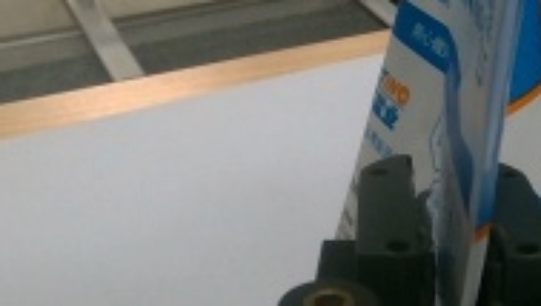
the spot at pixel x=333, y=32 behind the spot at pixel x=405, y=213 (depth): 166.1 centimetres
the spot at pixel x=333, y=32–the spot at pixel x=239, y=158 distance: 149.9 centimetres
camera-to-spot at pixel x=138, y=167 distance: 29.7 centimetres
